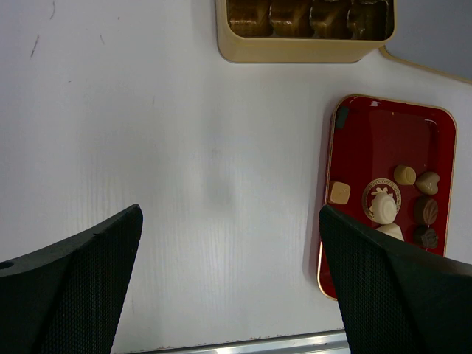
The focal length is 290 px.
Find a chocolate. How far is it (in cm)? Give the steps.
Position in the image: (426, 208)
Endpoints: (425, 196), (425, 224)
Apparent span = 224 - 196 = 28 px
Physical span ≈ 3.5 cm
Distance = focal length · physical span / apparent span = 290 · 3.5 / 28 = 36.2 cm
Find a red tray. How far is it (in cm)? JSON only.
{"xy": [384, 134], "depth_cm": 35.6}
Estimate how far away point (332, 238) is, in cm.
13.0
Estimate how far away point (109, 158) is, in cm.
30.2
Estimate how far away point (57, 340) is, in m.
0.079
